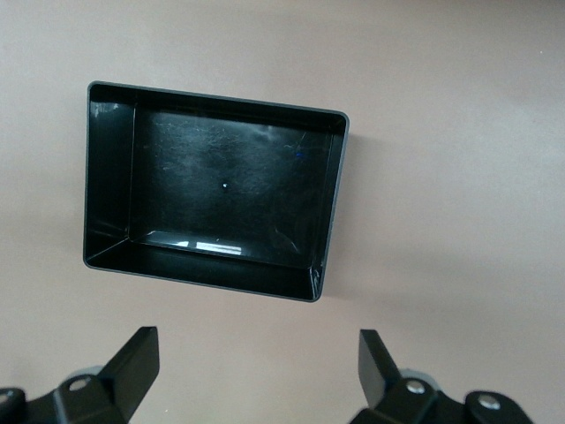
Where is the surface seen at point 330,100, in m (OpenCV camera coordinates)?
(0.066, -0.164, 0.495)

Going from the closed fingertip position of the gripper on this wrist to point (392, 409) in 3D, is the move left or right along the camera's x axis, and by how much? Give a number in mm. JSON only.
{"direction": "right", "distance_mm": 41}

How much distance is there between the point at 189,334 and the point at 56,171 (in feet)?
1.121

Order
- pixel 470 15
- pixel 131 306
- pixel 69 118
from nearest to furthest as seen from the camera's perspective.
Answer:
1. pixel 470 15
2. pixel 69 118
3. pixel 131 306

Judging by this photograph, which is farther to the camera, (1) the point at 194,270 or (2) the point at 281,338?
(2) the point at 281,338

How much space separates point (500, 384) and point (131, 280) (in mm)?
634

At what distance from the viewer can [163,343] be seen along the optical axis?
0.584 meters

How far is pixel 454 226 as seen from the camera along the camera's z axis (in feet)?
1.688

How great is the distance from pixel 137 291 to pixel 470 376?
570 millimetres

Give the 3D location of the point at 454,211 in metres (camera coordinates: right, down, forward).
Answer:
(0.255, -0.003, 0.511)

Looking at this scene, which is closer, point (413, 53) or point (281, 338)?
point (413, 53)

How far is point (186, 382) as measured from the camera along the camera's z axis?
595 mm

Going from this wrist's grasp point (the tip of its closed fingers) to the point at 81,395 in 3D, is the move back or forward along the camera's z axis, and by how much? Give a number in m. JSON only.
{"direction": "back", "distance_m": 0.063}

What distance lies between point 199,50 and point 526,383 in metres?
0.733

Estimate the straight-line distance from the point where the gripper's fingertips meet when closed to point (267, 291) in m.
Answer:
0.293

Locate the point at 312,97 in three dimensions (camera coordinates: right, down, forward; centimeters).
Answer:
(4.0, -16.8, 49.6)

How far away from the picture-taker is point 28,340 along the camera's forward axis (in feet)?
1.971

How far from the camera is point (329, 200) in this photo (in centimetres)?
48.2

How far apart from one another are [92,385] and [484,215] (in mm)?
542

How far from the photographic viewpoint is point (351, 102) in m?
0.493

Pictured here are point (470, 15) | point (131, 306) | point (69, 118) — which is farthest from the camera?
point (131, 306)

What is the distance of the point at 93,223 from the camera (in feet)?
1.535

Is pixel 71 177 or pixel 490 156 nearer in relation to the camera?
pixel 490 156

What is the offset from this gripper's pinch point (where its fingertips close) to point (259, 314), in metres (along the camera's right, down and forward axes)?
(-0.030, 0.107, 0.399)

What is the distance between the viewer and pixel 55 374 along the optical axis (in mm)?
610

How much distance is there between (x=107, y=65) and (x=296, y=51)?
28.4cm

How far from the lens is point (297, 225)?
53.0 cm
